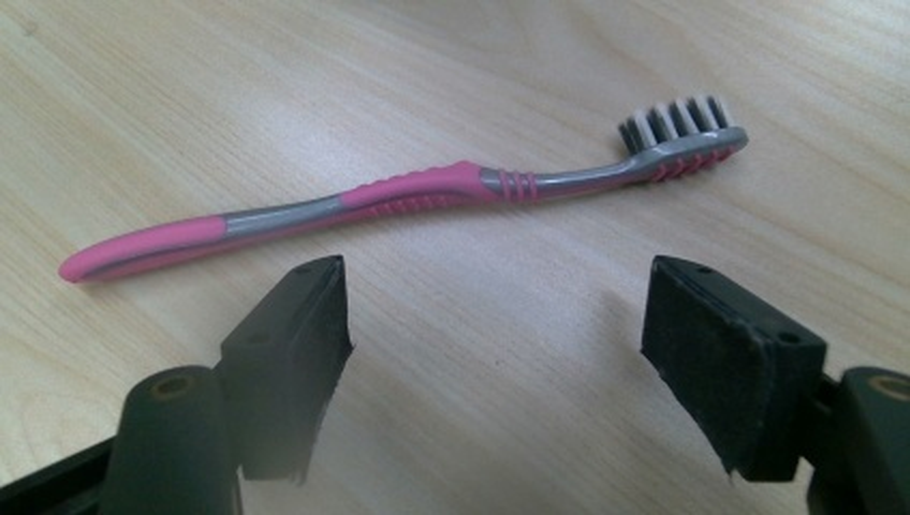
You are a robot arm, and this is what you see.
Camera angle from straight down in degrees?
15 degrees.
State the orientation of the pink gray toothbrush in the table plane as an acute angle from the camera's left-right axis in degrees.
13 degrees.
